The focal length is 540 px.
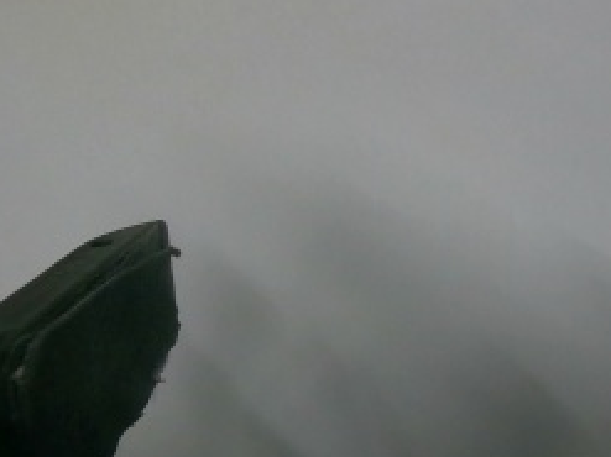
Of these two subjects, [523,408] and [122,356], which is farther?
[523,408]

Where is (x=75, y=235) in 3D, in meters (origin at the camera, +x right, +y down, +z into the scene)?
(-0.056, 0.002, 0.142)

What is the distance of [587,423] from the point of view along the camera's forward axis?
0.11 m

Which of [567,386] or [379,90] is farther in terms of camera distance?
[379,90]

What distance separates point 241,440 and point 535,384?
0.06 m

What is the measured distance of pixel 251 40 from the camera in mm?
177

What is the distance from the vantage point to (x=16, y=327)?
2.51 inches

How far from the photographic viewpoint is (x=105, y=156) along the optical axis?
155 millimetres

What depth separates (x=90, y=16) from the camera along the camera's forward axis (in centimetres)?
18.7

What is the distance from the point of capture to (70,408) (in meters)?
0.07

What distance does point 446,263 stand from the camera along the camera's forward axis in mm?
130

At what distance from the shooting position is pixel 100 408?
2.82 inches

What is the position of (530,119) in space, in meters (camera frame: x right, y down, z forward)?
(0.068, -0.033, 0.153)

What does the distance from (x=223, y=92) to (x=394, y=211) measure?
0.07 meters

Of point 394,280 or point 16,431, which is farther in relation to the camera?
point 394,280

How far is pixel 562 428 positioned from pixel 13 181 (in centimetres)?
14.8

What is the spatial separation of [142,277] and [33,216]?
80 mm

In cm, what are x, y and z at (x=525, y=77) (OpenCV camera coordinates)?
(7.0, -4.8, 16.2)

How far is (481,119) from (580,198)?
0.121 feet

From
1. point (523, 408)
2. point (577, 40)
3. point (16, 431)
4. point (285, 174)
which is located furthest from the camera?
point (577, 40)

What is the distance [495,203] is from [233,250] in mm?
69

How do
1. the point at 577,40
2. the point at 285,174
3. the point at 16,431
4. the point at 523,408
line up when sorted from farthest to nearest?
the point at 577,40
the point at 285,174
the point at 523,408
the point at 16,431

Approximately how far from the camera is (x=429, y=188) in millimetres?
142
